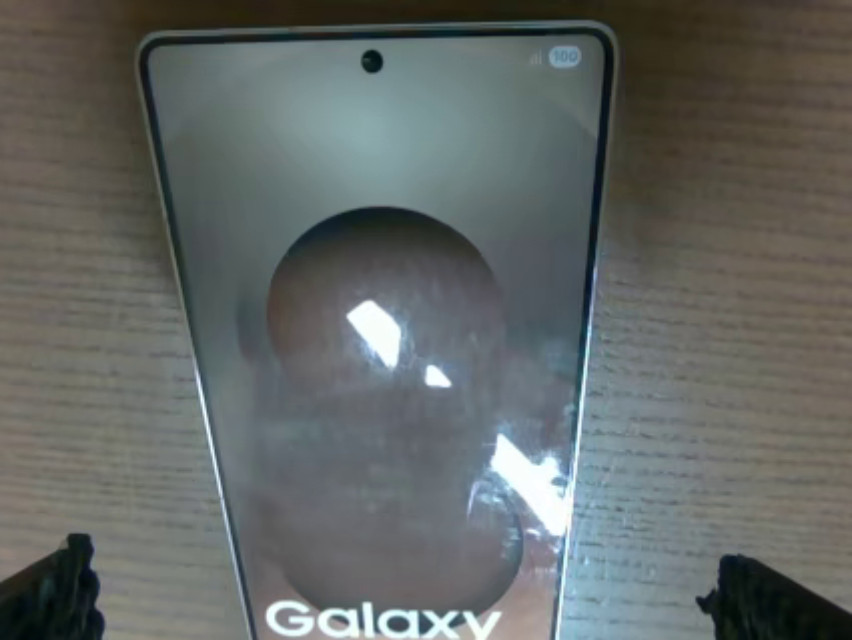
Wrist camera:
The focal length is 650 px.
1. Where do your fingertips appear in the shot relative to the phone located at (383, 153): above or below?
The fingertips appear below the phone located at (383, 153) in the shot.
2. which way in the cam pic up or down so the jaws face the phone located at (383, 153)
Up.
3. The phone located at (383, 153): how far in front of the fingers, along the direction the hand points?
About 1.6 inches, forward only.
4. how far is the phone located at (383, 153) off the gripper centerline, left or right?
0.2 inches left, more or less.
